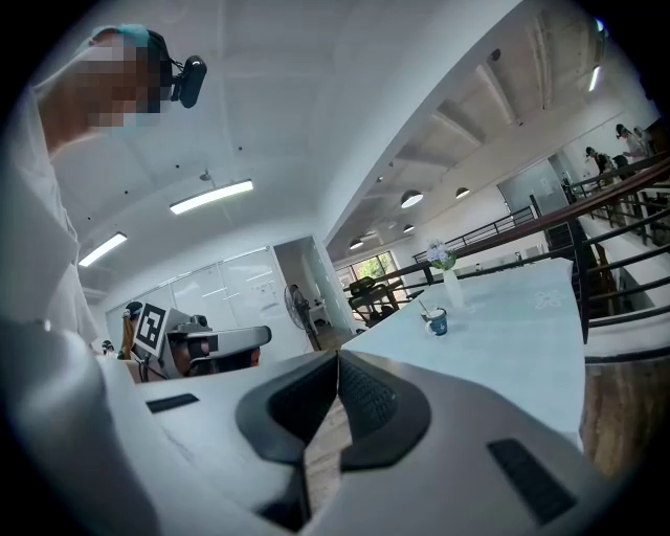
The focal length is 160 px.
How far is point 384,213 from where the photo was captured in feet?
19.045

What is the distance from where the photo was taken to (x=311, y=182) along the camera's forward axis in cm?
311.4

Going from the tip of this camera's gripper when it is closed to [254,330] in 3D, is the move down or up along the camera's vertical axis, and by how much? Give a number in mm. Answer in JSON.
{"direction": "down", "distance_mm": 22}

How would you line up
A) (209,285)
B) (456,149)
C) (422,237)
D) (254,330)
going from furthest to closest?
(422,237), (456,149), (209,285), (254,330)

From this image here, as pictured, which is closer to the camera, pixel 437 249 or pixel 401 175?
pixel 437 249

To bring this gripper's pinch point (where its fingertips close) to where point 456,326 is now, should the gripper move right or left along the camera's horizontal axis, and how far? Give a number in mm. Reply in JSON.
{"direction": "right", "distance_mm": 520}

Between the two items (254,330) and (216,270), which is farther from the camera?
(216,270)

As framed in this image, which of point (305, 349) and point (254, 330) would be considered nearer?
point (254, 330)

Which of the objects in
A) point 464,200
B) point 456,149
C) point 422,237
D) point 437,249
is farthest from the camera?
point 422,237

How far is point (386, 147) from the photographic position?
1.302 m

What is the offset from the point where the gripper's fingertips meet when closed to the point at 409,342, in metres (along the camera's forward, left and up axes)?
(0.530, -0.331, -0.277)

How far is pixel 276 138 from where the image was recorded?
6.846 ft

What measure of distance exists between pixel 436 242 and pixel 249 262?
3.079 metres

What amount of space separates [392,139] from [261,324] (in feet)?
10.819

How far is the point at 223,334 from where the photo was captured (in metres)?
0.154

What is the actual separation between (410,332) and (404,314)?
279 mm

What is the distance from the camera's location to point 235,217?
2.894 m

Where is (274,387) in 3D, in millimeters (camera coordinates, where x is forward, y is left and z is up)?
(56, 27, -50)

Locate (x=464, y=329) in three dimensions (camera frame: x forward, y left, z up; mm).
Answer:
(513, -509, -241)

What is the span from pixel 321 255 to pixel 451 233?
5.459 meters

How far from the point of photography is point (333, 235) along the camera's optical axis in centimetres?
335.1

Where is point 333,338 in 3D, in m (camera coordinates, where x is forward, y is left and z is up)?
(3.667, 0.097, -1.689)

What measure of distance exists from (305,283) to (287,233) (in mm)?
1620

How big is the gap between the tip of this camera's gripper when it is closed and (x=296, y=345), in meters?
3.104

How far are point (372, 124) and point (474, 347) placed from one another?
203.7 cm

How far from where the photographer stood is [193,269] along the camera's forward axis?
8.060 feet

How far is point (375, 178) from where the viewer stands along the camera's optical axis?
1790 mm
